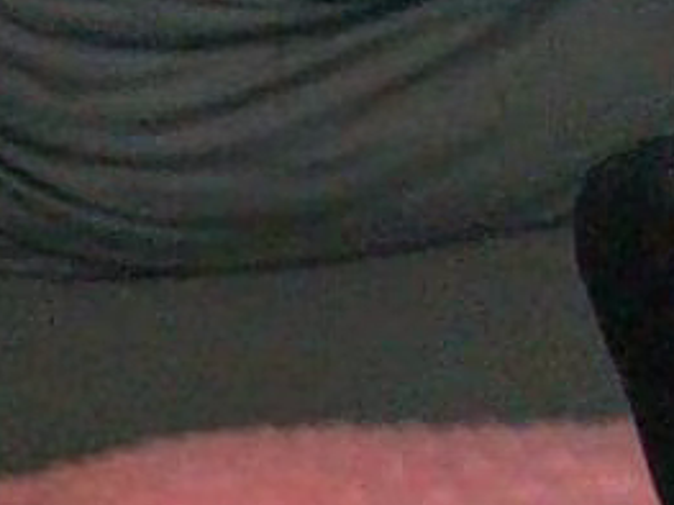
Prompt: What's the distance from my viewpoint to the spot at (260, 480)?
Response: 0.364 m

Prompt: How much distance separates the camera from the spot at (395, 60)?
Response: 0.586 m

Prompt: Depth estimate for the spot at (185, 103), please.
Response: 0.562 m

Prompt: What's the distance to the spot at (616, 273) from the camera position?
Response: 0.098 m

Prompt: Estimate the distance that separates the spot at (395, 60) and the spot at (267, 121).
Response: 0.080 m

